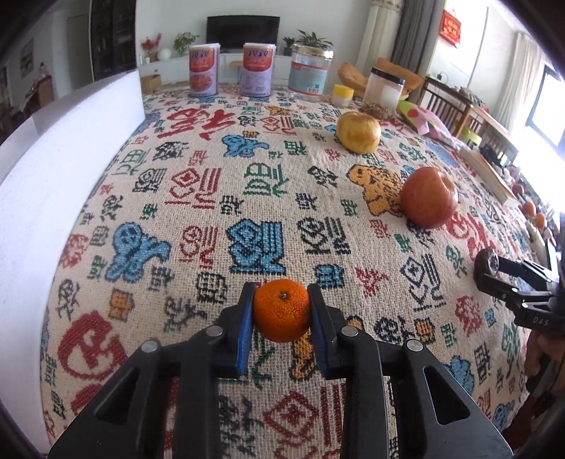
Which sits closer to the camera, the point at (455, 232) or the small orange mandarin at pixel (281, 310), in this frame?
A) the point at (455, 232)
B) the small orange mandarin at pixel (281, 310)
B) the small orange mandarin at pixel (281, 310)
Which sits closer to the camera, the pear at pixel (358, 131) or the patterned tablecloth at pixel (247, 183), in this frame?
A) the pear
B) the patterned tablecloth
B) the patterned tablecloth
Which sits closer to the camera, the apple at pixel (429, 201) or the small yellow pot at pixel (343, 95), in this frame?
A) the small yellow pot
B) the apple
B) the apple
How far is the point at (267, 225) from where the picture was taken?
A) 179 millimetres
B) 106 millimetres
A) 179 millimetres
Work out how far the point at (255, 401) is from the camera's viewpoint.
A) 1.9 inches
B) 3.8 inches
B) 3.8 inches
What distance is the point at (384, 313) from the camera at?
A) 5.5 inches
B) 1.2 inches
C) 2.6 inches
A) 5.5 inches
